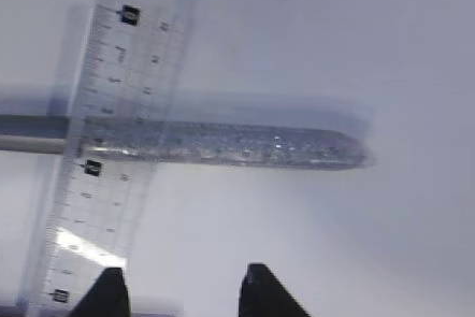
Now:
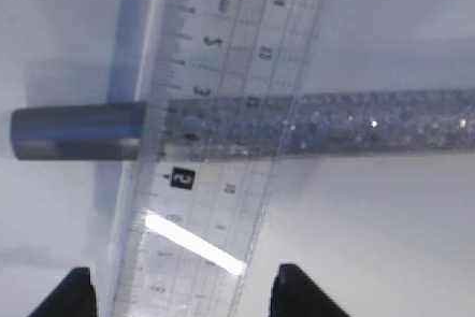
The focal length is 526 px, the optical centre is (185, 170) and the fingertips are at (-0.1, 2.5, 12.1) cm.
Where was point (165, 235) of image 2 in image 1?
[80, 207]
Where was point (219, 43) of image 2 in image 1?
[118, 82]
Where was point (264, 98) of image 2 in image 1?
[147, 119]
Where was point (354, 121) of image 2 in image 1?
[205, 140]
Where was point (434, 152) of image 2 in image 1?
[256, 164]
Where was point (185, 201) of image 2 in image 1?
[94, 184]
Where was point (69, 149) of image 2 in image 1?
[19, 144]
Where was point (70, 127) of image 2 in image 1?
[20, 126]
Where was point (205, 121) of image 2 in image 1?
[109, 131]
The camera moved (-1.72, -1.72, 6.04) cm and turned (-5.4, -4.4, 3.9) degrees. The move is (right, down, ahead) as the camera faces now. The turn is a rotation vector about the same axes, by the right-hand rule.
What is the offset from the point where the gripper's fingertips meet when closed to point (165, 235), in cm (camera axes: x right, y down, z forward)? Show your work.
Same point in image 1: (80, 207)
Lens distortion: small
With the camera's turn undone = (80, 207) rotated by (5.4, 4.4, -3.9) degrees = (123, 163)
Shift in y = 163 − 235 = -72 px
Pixels from centre = 163 − 170 = -7 px
Depth = (focal length × move down − pixels from centre × move ahead) ÷ shift = (526 × (-1.72) − (-7) × 6.04) ÷ (-72) = (-904.72 − (-42.28)) ÷ (-72) = -862.44 ÷ (-72) = 12.0 cm
Right of the camera = (x − centre x) × depth ÷ focal length = (165 − 185) × 12.0 ÷ 526 = -0.5 cm
Down from the camera = (y − centre y) × depth ÷ focal length = (235 − 170) × 12.0 ÷ 526 = 1.5 cm
Offset = (right, down, depth) − fingertips = (-0.5, 1.5, 12.0) − (-0.1, 2.5, 12.1) = (-0.4, -1.0, -0.1) cm
Between the fingers? maybe
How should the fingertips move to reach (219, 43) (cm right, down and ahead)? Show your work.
Same point in image 1: (118, 82)
Lens distortion: small
With the camera's turn undone = (118, 82) rotated by (5.4, 4.4, -3.9) degrees = (150, 34)
Shift in x = 150 − 219 = -69 px
Pixels from centre = 150 − 185 = -35 px
Depth = (focal length × move right − pixels from centre × move ahead) ÷ shift = (526 × (-1.72) − (-35) × 6.04) ÷ (-69) = (-904.72 − (-211.4)) ÷ (-69) = -693.32 ÷ (-69) = 10.0 cm
Right of the camera = (x − centre x) × depth ÷ focal length = (219 − 185) × 10.0 ÷ 526 = 0.6 cm
Down from the camera = (y − centre y) × depth ÷ focal length = (43 − 170) × 10.0 ÷ 526 = -2.4 cm
Offset = (right, down, depth) − fingertips = (0.6, -2.4, 10.0) − (-0.1, 2.5, 12.1) = (0.7, -4.9, -2.1) cm
Between the fingers? no
